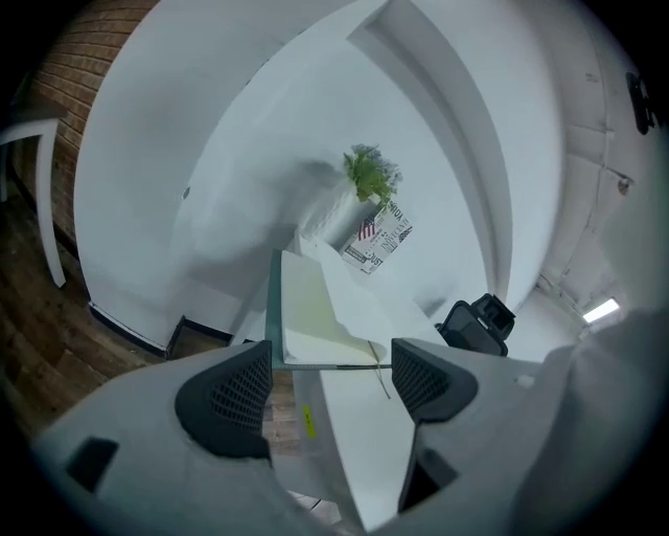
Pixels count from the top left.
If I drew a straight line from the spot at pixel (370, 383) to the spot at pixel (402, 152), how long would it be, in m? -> 0.625 meters
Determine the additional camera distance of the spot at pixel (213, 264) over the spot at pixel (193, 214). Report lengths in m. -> 0.108 meters
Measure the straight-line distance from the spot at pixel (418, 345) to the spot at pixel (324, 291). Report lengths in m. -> 0.215 meters
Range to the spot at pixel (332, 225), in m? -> 0.416 meters
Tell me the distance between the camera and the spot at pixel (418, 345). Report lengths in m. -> 0.070 meters
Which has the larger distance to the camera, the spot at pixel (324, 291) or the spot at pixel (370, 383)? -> The spot at pixel (324, 291)
